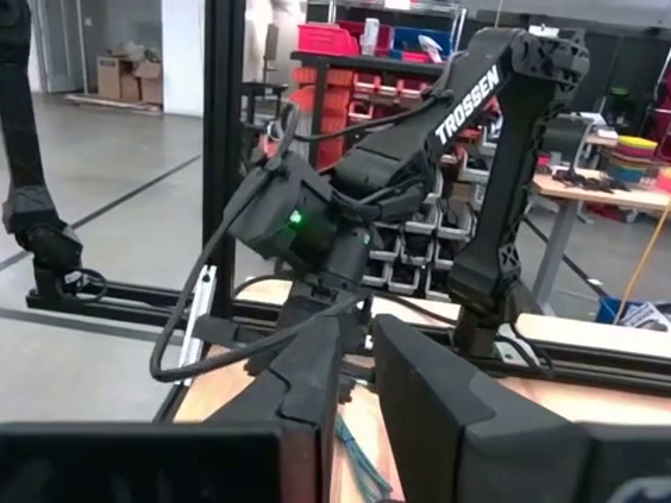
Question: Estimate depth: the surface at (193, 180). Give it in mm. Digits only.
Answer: 3818

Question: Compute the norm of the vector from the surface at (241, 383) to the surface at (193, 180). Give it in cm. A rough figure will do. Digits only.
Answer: 354

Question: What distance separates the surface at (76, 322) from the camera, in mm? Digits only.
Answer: 1906

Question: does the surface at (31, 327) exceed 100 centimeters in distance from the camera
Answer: Yes.

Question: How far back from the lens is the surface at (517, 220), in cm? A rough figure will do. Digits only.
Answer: 56

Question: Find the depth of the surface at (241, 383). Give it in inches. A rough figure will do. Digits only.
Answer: 21

